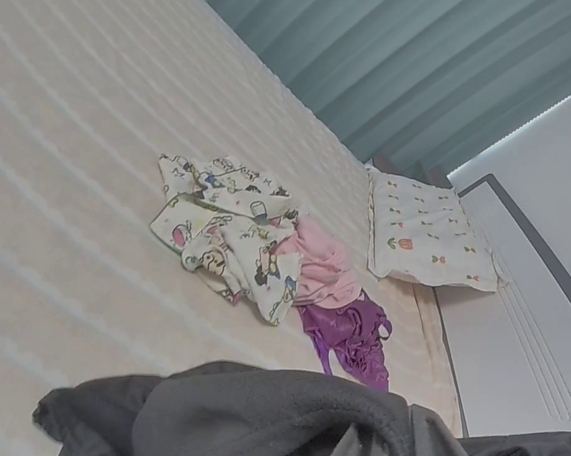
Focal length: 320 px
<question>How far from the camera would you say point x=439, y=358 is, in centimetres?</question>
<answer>79.8</answer>
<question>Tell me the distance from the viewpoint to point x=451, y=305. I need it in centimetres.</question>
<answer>95.5</answer>
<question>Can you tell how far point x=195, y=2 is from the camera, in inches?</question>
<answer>43.6</answer>
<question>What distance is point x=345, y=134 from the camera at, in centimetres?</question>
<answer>169.6</answer>
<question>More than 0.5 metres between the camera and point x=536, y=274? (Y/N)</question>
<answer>Y.</answer>
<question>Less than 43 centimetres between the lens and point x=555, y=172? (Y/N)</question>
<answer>N.</answer>
